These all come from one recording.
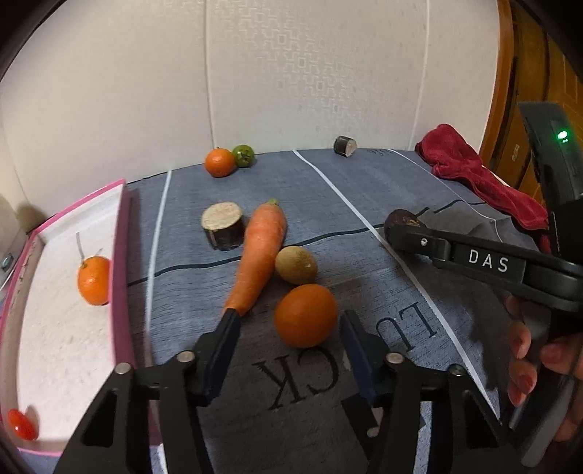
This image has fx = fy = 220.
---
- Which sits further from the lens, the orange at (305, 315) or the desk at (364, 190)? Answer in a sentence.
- Of the desk at (364, 190) and the orange at (305, 315), the camera is farther from the desk.
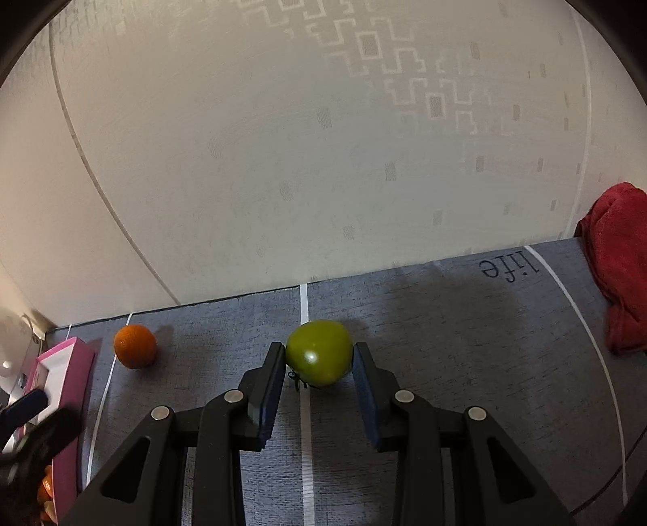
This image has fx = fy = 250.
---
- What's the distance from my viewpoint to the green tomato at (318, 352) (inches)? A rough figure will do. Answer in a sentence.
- The distance from the camera to the green tomato at (318, 352) is 4 in.
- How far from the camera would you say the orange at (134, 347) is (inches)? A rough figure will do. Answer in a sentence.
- The depth of the orange at (134, 347) is 7 in.
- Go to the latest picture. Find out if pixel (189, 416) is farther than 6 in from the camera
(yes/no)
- no
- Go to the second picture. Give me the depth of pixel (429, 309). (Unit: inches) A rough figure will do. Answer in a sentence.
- The distance between the camera and pixel (429, 309) comes out to 7 in.
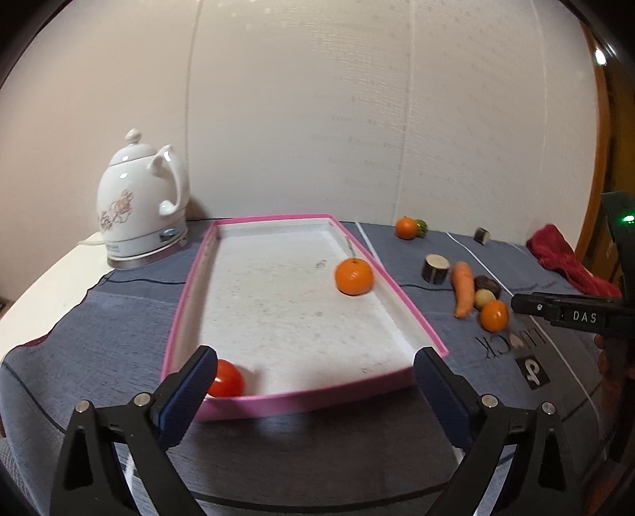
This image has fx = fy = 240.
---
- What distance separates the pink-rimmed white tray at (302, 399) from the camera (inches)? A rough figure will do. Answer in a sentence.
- In camera coordinates, the pink-rimmed white tray at (302, 399) has a depth of 5 in.
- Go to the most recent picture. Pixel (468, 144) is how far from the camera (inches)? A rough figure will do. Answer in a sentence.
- The distance between the camera and pixel (468, 144) comes out to 14 in.
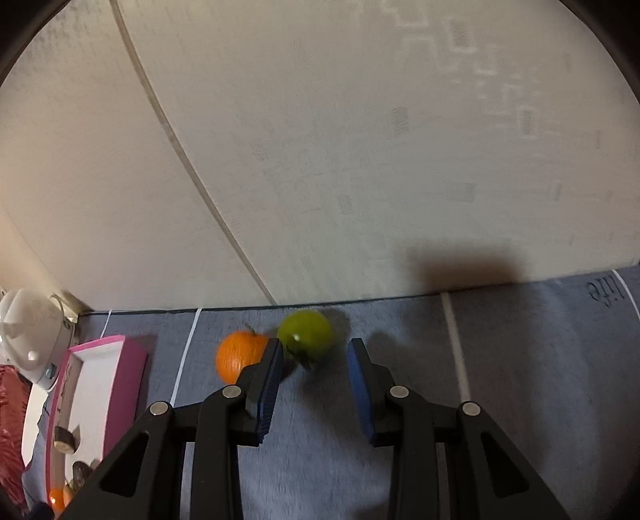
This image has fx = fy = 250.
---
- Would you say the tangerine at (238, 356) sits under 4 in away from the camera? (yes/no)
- no
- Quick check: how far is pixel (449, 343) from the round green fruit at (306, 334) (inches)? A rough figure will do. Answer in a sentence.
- The vector from pixel (449, 343) to the round green fruit at (306, 334) has a length of 4 in.
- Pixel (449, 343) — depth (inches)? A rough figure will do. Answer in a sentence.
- Pixel (449, 343) is at a depth of 6 in.
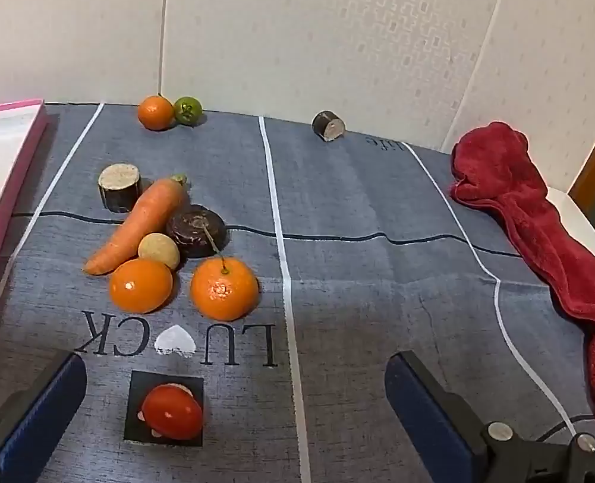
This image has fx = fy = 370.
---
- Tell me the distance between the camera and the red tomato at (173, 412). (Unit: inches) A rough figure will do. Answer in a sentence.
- The depth of the red tomato at (173, 412) is 6 in.
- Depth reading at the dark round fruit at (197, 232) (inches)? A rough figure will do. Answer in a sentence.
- The distance between the camera and the dark round fruit at (197, 232) comes out to 9 in.
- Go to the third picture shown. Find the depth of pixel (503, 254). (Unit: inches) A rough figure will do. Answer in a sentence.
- Pixel (503, 254) is at a depth of 15 in.
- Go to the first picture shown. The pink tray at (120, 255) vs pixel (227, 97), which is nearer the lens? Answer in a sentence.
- Weighing the pink tray at (120, 255) against pixel (227, 97) for camera distance, the nearer is the pink tray at (120, 255).
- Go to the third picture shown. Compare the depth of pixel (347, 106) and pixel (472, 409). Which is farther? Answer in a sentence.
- Comparing pixel (472, 409) and pixel (347, 106), the more distant object is pixel (347, 106).
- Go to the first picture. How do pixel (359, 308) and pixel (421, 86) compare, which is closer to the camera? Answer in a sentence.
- Of pixel (359, 308) and pixel (421, 86), the lower depth value goes to pixel (359, 308).
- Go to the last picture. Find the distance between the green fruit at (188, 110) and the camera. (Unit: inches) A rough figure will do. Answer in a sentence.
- The green fruit at (188, 110) appears at a camera distance of 14 in.
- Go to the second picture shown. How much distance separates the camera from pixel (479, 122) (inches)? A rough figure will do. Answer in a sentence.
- The picture puts pixel (479, 122) at a depth of 5 in.
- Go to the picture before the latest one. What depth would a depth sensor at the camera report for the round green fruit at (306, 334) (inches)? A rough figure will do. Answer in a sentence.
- As far as I can tell, the round green fruit at (306, 334) is 6 in from the camera.
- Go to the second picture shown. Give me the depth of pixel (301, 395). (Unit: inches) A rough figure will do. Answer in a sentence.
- The estimated depth of pixel (301, 395) from the camera is 6 in.
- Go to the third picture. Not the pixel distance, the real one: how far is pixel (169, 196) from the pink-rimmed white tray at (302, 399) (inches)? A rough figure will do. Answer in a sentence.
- The Euclidean distance from pixel (169, 196) to the pink-rimmed white tray at (302, 399) measures 12 in.
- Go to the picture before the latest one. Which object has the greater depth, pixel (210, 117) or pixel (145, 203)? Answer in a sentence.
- For pixel (210, 117) versus pixel (145, 203), the deeper object is pixel (145, 203).
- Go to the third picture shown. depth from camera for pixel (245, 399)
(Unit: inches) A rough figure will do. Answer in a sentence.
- The distance from the camera to pixel (245, 399) is 4 in.
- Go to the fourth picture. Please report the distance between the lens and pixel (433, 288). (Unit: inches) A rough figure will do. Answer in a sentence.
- In camera coordinates, pixel (433, 288) has a depth of 7 in.
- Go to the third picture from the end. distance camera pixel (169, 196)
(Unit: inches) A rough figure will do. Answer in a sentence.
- The scene depth at pixel (169, 196) is 11 in.
